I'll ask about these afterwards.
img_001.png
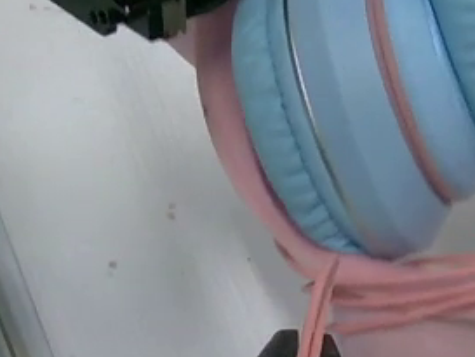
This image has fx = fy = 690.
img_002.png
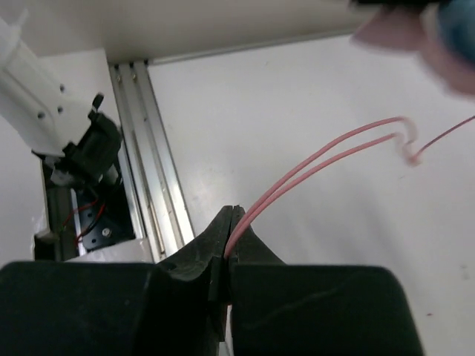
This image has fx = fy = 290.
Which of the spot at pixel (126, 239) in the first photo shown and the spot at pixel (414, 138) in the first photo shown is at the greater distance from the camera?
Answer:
spot at pixel (126, 239) in the first photo shown
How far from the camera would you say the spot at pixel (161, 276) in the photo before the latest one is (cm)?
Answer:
35.5
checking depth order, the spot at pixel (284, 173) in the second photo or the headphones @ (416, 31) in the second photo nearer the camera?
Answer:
headphones @ (416, 31) in the second photo
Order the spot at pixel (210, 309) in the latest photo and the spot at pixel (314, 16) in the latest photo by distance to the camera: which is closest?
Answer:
spot at pixel (210, 309) in the latest photo
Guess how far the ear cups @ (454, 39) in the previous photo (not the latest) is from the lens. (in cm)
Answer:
16.2
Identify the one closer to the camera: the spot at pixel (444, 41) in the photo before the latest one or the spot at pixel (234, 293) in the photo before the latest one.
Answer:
spot at pixel (444, 41) in the photo before the latest one
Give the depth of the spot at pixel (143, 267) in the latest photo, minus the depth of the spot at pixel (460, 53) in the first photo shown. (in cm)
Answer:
-12.8
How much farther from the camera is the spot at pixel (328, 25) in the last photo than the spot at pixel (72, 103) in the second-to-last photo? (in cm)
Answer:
33.1
